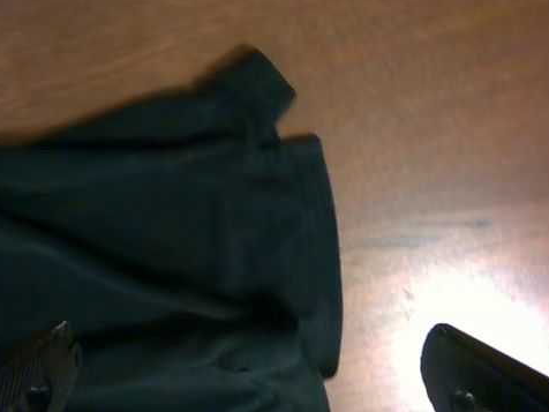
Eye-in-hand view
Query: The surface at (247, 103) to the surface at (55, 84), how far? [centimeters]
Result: 13.0
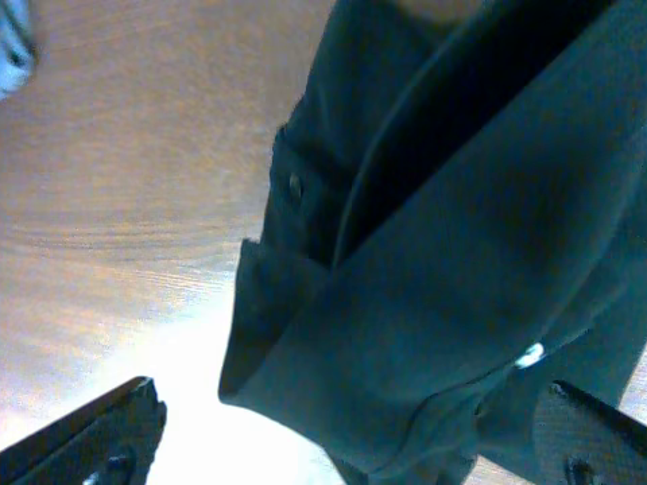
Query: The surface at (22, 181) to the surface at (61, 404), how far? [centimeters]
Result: 23.3
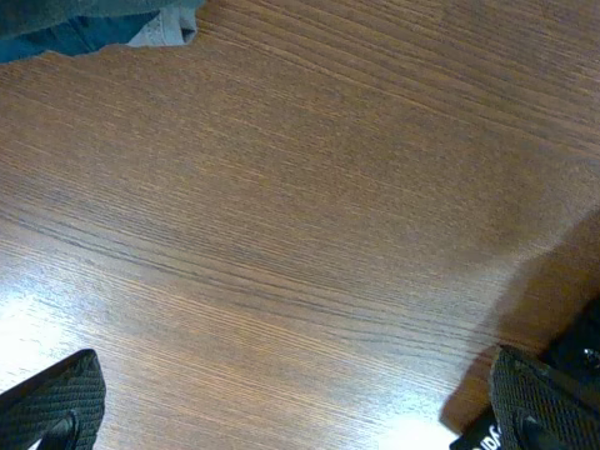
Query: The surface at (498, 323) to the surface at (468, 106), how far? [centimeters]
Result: 15.5
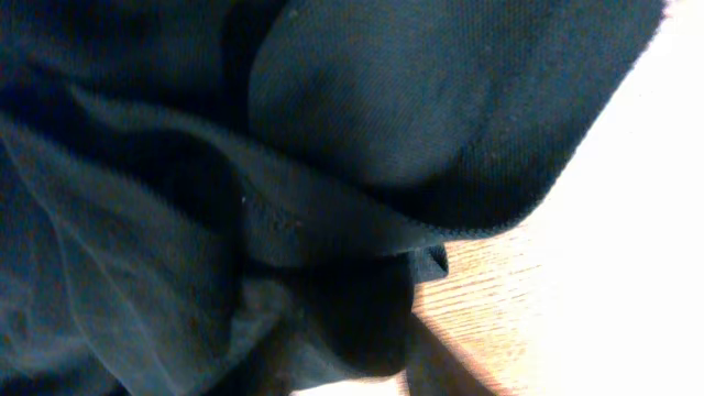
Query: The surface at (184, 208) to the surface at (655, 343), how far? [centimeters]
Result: 14.7
